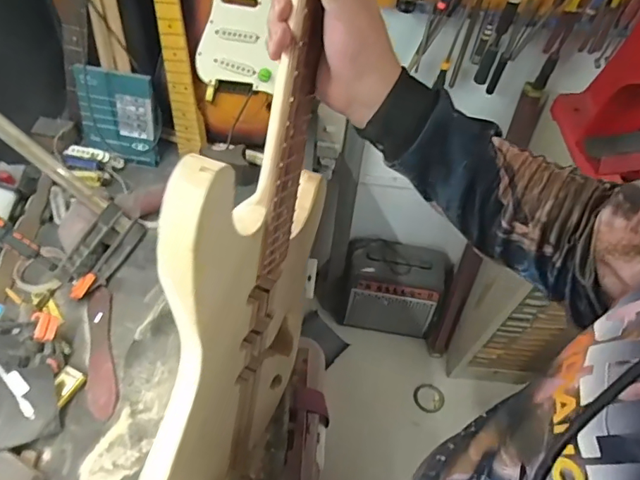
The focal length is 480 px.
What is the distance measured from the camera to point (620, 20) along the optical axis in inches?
36.93

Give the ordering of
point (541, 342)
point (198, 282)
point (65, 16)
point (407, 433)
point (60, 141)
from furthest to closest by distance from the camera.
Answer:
point (407, 433)
point (541, 342)
point (60, 141)
point (65, 16)
point (198, 282)

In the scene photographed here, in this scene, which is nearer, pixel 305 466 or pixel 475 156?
pixel 475 156

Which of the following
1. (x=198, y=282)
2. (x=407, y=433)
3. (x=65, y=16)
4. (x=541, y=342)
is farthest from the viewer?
(x=407, y=433)

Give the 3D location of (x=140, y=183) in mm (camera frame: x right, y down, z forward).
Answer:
(-376, -118, 1011)

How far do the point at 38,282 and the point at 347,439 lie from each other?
3.276 feet

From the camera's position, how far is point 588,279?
15.65 inches

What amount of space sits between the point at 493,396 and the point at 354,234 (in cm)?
69.2

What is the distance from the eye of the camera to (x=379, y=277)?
1.51m

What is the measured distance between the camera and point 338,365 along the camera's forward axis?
157.5 centimetres

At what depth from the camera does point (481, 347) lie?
1405mm

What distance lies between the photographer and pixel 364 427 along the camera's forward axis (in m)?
1.50

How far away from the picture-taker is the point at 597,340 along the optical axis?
30.5 cm

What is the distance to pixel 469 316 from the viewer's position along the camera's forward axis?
148.5 cm

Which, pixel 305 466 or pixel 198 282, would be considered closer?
pixel 198 282

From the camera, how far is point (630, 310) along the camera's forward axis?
292 mm

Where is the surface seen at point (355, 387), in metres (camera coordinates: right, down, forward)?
(0.115, 0.474, 1.554)

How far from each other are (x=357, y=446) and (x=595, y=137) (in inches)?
42.16

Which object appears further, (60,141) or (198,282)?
(60,141)

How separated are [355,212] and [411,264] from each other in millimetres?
243

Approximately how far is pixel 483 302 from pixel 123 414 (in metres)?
1.01

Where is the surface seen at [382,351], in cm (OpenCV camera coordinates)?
(21.1, 37.6, 163.2)

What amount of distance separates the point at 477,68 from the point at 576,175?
0.69 meters
